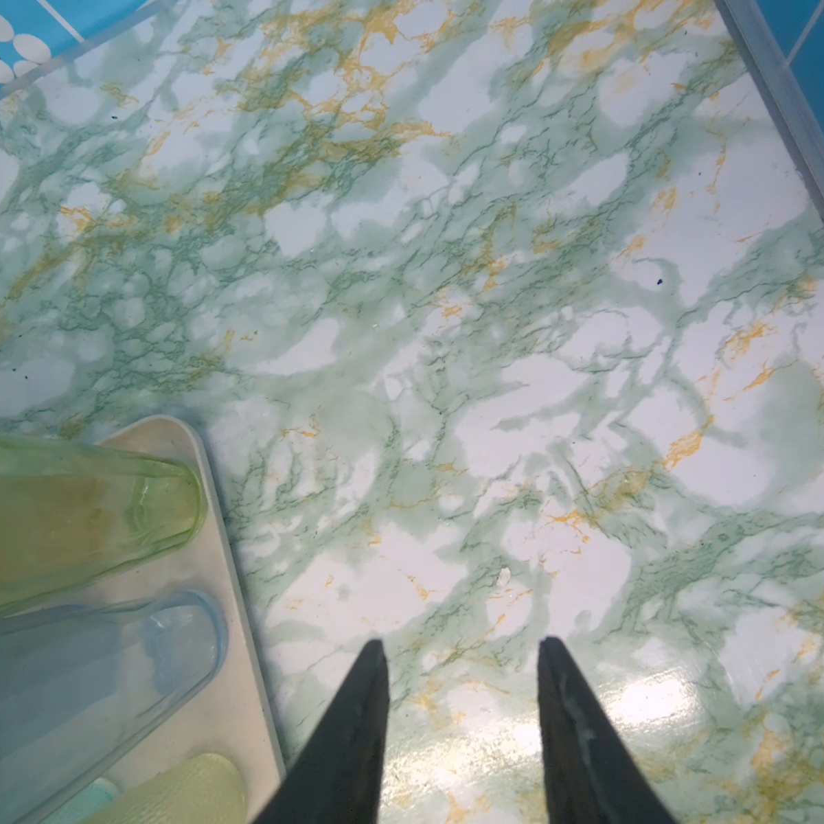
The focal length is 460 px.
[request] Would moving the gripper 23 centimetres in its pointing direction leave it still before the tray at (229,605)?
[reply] No.
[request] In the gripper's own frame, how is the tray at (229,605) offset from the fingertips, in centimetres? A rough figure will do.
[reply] left 14, down 16, forward 15
